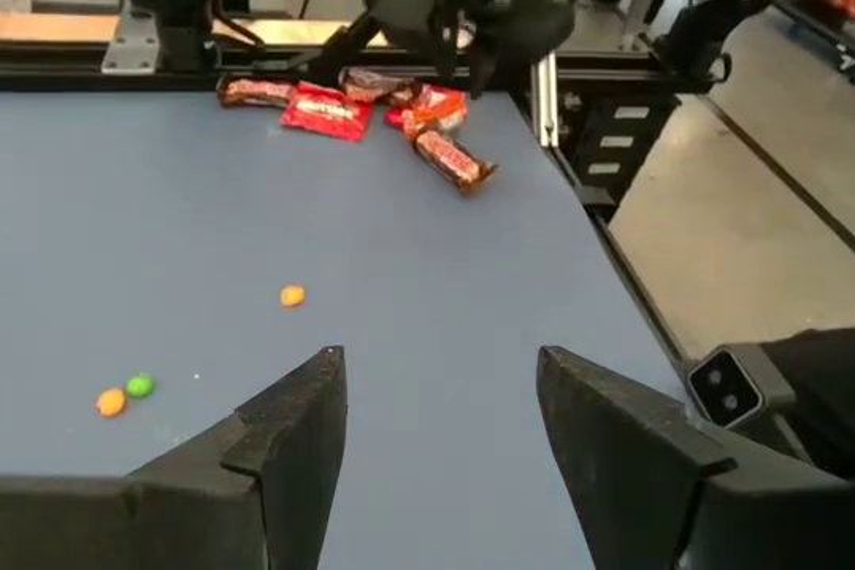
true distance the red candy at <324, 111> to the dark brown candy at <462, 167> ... 0.16 m
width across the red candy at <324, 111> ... 0.08 m
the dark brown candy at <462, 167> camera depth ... 0.47 m
